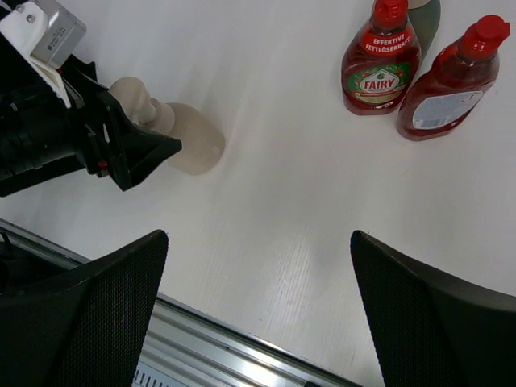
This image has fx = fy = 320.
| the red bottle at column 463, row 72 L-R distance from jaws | Right 19.1 centimetres. |
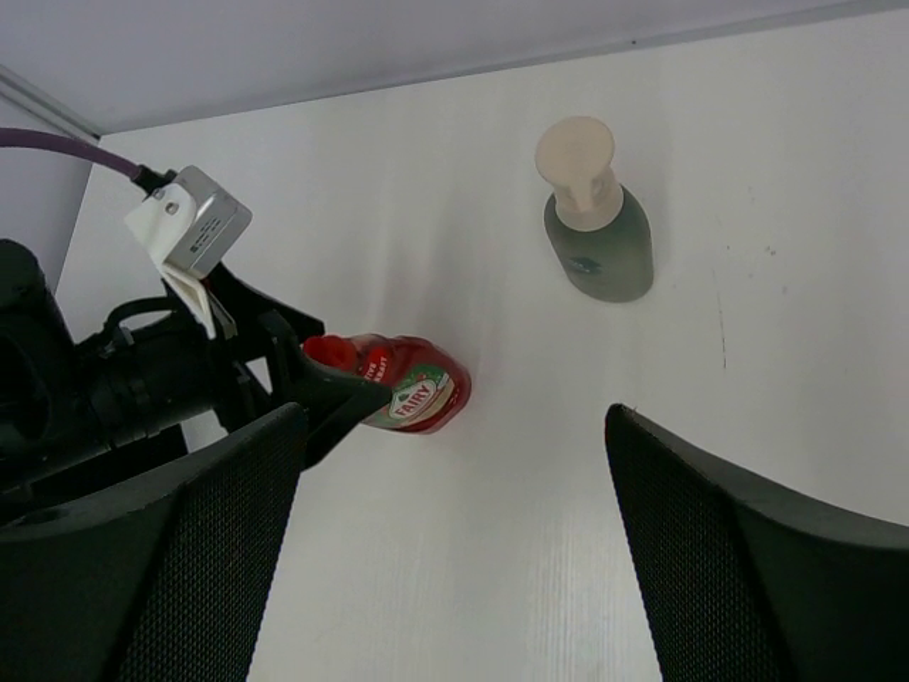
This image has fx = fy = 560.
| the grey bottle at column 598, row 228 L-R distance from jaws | Right 9.7 centimetres. |
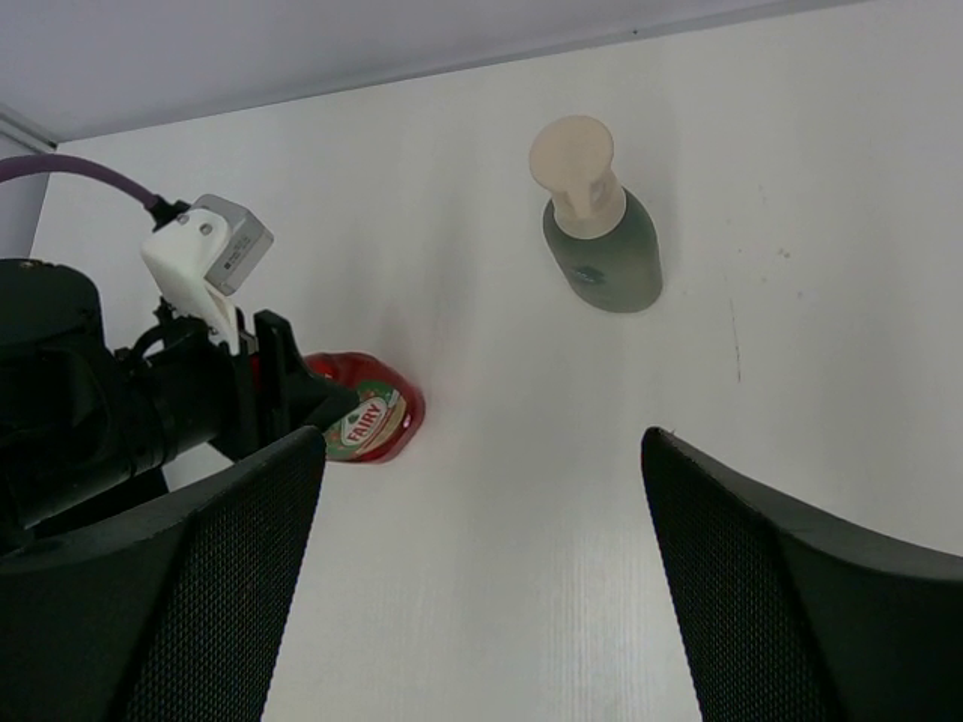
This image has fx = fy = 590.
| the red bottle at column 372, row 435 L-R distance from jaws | Left 9.1 centimetres. |
